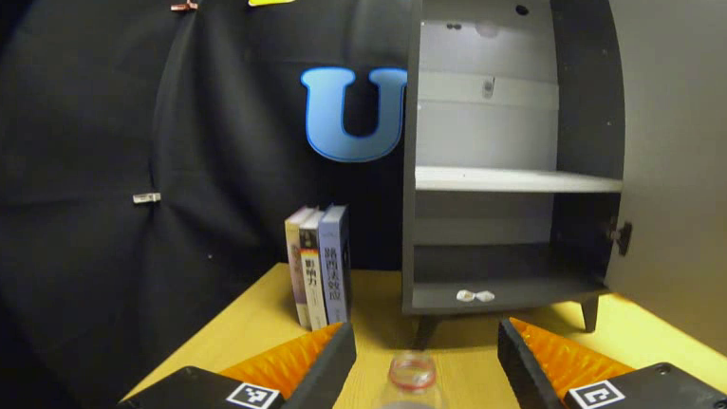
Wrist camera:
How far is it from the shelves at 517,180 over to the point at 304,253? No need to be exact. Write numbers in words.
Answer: fourteen inches
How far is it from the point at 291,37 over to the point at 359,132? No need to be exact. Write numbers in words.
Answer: sixteen inches
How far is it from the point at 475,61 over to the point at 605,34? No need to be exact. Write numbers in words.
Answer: thirteen inches
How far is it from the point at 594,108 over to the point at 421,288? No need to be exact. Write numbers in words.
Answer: twenty inches
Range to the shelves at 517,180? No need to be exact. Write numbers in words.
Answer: fifteen inches
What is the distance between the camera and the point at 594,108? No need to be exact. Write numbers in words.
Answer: seventeen inches
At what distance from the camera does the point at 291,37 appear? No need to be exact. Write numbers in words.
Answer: thirty inches
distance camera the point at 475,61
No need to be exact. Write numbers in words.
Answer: twenty-four inches
